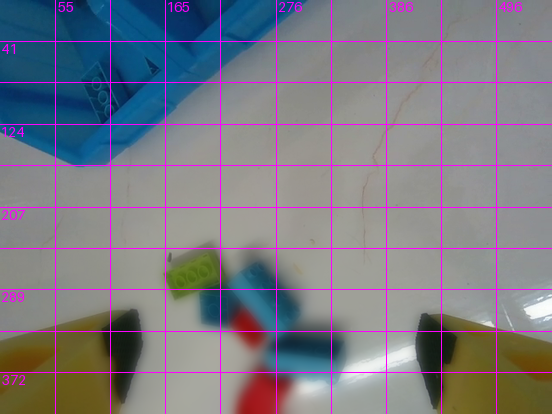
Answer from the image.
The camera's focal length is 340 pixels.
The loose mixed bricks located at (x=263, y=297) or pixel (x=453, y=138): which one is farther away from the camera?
loose mixed bricks located at (x=263, y=297)
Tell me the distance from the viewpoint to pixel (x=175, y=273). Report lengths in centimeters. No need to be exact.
35
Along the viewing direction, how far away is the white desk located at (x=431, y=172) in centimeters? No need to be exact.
25
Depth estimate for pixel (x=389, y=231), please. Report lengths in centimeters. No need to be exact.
27
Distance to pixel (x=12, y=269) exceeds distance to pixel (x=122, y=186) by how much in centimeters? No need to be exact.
11
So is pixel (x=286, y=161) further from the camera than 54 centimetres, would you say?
No
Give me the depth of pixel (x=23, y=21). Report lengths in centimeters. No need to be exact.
33
